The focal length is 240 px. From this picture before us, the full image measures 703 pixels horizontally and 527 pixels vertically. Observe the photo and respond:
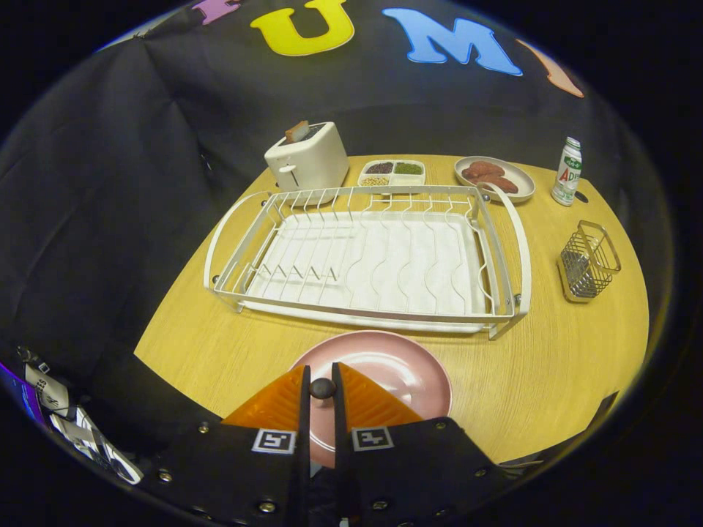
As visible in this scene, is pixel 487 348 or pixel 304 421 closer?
pixel 304 421

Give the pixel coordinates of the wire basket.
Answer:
(588, 261)

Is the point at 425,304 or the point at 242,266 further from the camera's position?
the point at 242,266

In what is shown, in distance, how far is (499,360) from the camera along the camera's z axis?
23.0 cm

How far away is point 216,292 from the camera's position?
293mm

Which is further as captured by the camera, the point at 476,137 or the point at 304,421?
the point at 476,137

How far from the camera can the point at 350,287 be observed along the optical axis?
0.343m

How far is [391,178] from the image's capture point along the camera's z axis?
51.4 centimetres

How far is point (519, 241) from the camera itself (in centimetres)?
19.5

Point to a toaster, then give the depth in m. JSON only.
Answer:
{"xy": [307, 159], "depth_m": 0.412}

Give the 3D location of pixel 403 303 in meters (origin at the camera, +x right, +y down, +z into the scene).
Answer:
(0.069, 0.059, 0.307)

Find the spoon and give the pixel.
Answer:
[321,388]

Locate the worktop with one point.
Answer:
(564,365)

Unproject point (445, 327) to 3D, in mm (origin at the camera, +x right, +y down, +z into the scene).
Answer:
(110, 82, 253)

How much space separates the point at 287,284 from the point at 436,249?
24.1cm

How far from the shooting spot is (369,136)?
0.628m

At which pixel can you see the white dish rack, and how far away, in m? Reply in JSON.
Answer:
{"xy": [370, 257], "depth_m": 0.374}

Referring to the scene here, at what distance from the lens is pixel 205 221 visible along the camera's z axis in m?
0.821

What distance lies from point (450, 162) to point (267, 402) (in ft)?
2.273

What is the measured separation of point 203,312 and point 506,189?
2.223ft

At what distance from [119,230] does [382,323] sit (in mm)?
847

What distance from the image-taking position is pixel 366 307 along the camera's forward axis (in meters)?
0.314

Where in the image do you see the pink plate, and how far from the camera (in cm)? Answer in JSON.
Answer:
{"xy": [403, 370], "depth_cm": 24.4}
